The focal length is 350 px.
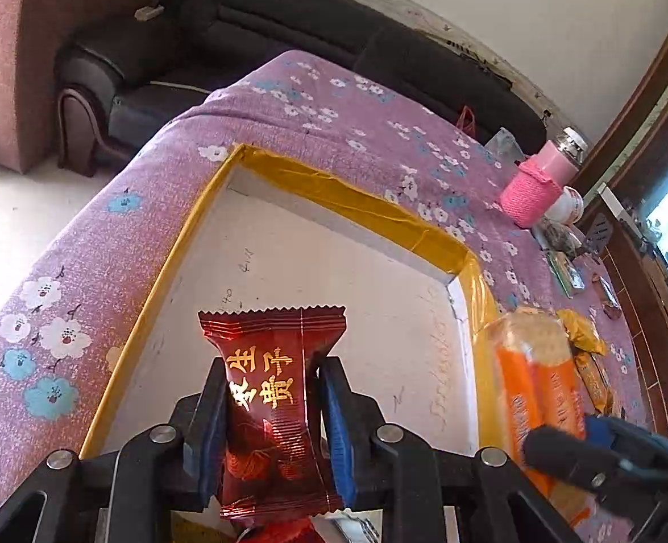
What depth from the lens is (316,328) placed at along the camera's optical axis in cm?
11.8

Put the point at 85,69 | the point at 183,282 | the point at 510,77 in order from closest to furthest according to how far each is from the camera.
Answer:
the point at 183,282 → the point at 85,69 → the point at 510,77

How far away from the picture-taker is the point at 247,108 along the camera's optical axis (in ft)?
1.112

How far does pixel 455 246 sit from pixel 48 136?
55.86 inches

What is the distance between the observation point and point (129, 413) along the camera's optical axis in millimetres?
132

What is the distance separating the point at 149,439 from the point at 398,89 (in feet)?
4.977

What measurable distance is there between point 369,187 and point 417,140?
0.241 m

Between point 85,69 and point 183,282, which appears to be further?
point 85,69

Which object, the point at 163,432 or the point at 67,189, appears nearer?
the point at 163,432

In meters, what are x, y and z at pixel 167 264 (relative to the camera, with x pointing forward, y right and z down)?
(0.151, -0.077, -0.004)

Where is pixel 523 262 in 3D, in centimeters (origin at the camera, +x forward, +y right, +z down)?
(43.9, 26.7, -1.3)

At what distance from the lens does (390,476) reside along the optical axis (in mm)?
70

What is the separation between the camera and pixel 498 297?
36.1 cm

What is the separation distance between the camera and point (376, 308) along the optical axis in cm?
25.6

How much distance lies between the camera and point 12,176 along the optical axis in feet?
2.860

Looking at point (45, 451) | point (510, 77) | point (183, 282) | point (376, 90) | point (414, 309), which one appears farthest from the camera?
point (510, 77)

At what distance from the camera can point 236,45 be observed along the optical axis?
114.0cm

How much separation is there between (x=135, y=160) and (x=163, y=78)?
1058mm

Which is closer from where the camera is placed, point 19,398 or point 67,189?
point 19,398

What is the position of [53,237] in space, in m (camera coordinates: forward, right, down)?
(0.862, -0.896, -0.116)

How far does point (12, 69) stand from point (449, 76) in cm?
168.5

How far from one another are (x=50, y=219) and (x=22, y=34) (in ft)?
2.146

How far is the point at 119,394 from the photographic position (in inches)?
4.59
